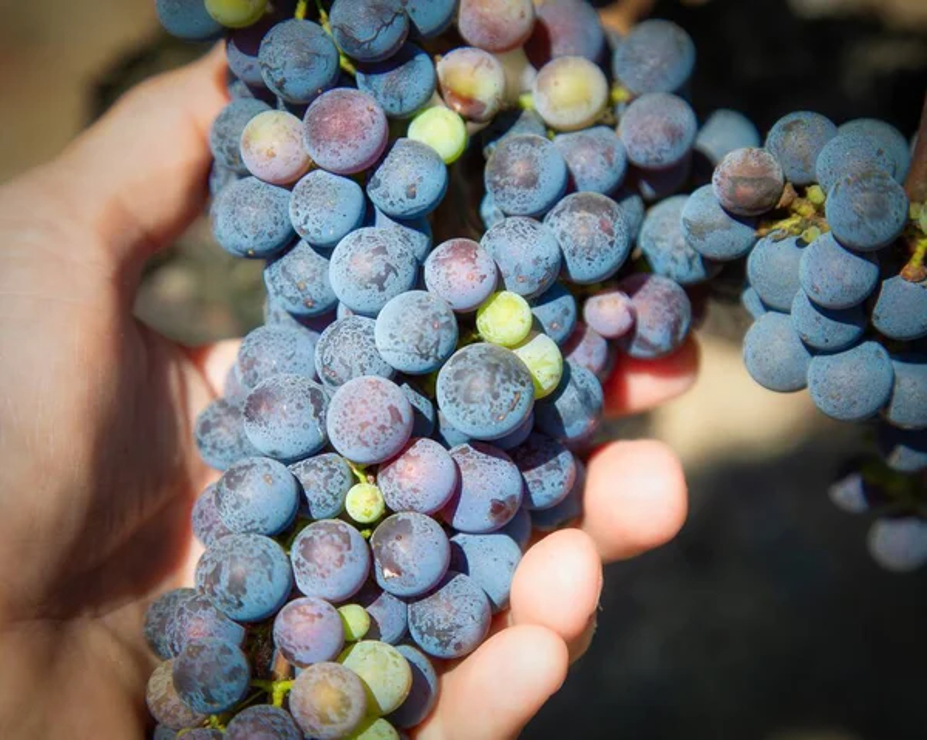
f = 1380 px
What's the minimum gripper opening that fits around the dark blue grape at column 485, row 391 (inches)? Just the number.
0.6
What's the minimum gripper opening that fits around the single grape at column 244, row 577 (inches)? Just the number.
0.6
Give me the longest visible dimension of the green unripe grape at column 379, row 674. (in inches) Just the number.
0.4
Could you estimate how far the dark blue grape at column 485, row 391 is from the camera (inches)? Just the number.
8.0
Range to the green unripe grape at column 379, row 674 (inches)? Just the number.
8.1
